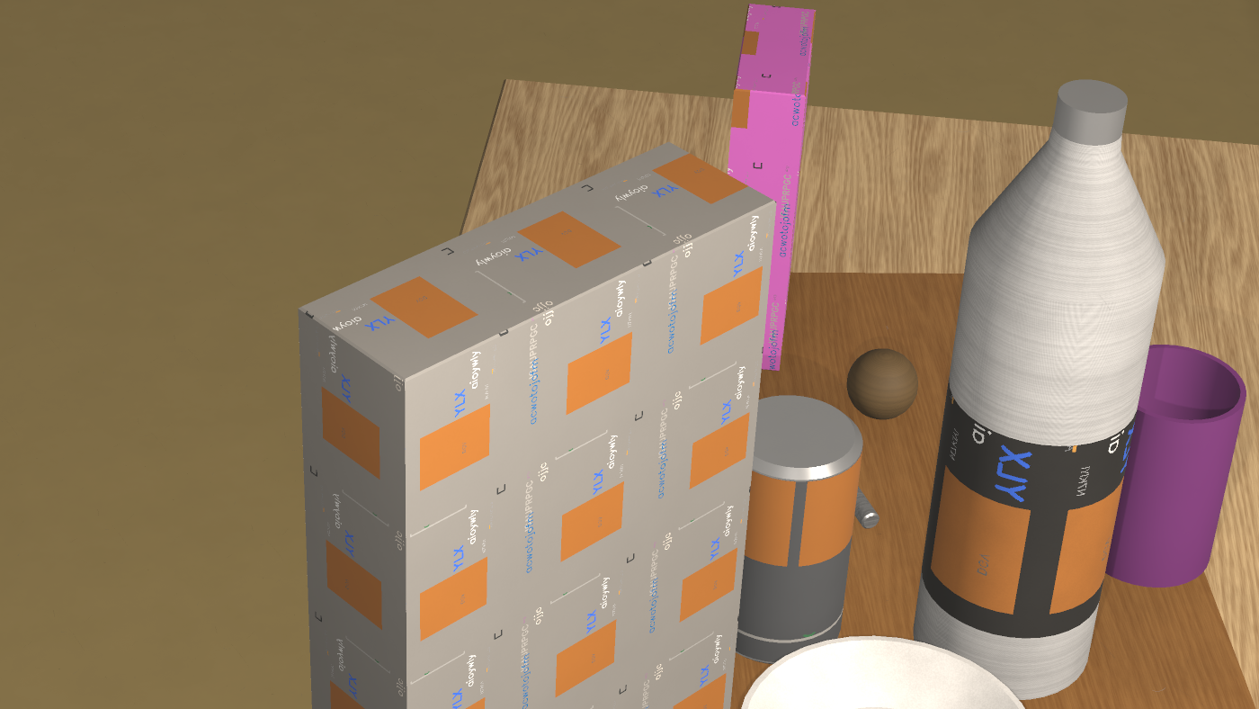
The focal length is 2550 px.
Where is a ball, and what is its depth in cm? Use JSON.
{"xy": [882, 383], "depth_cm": 140.3}
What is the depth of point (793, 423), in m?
1.216
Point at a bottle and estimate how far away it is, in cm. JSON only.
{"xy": [1041, 404], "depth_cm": 114.3}
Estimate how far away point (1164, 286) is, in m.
1.557
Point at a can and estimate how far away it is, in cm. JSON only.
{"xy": [798, 526], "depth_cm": 120.2}
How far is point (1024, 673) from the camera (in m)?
1.234
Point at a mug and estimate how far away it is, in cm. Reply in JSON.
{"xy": [1176, 468], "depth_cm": 127.5}
